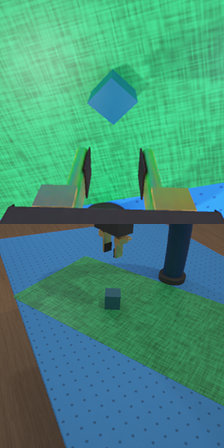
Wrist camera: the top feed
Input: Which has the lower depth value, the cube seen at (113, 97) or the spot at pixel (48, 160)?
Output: the cube seen at (113, 97)
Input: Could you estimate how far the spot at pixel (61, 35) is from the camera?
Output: 251 millimeters
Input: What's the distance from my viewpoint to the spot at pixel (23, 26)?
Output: 248 millimeters
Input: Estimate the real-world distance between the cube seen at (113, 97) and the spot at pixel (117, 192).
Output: 201 millimeters
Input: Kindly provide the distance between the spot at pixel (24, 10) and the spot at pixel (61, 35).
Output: 50 millimeters
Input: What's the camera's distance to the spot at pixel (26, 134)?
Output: 316 millimeters
